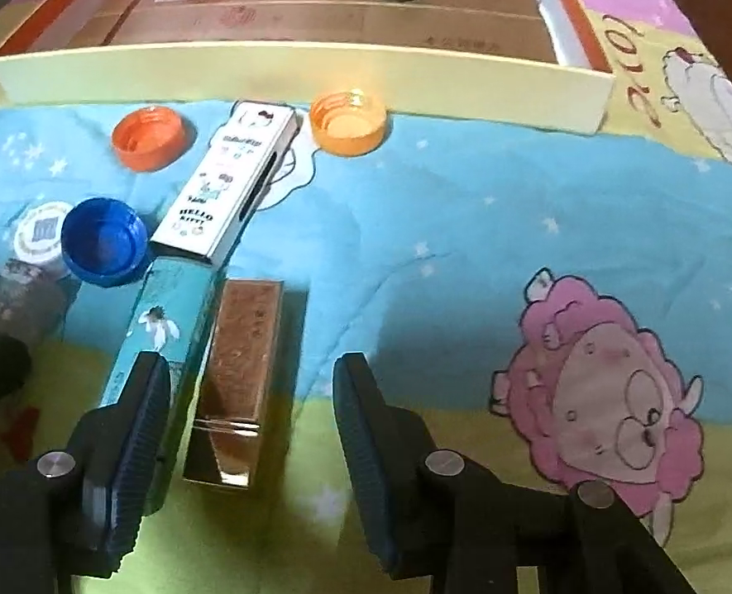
Guess how far point column 581, row 206 is from the lens.
18 centimeters

Distance to point column 603, row 187 exceeds distance to point column 78, row 340 by how much?
4 centimeters

When you look at this photo, can you tell me which of the two, point column 212, row 572 or point column 287, row 222, is positioned farther away from the camera that took it?
Point column 287, row 222

Camera-to-point column 591, row 314 range?
16 centimeters

